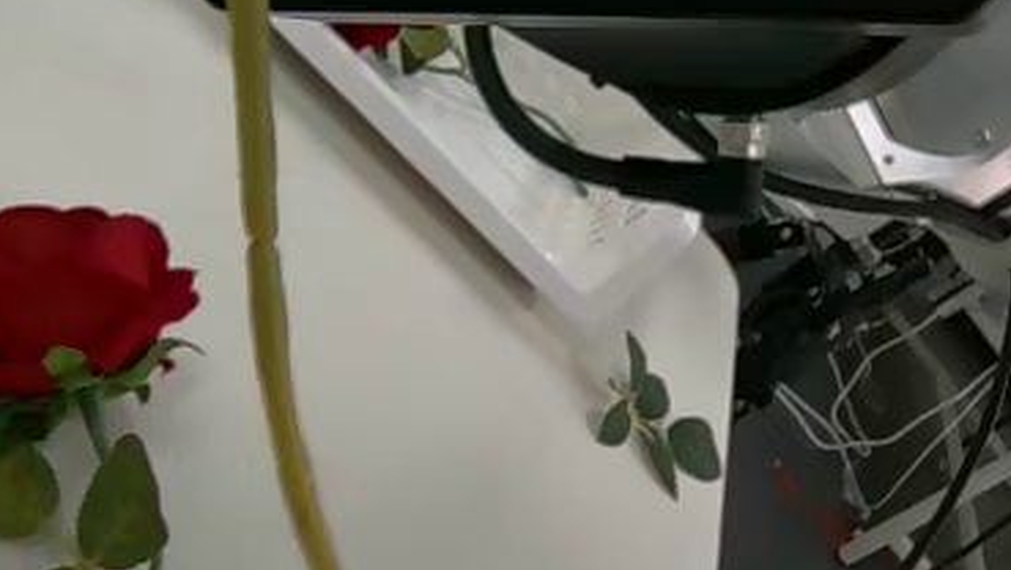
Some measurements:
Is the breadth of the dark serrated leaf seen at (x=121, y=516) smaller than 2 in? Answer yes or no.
yes
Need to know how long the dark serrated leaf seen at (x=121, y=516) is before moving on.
approximately 1.5 in
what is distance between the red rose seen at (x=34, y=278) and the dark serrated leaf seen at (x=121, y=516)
approximately 3.4 in
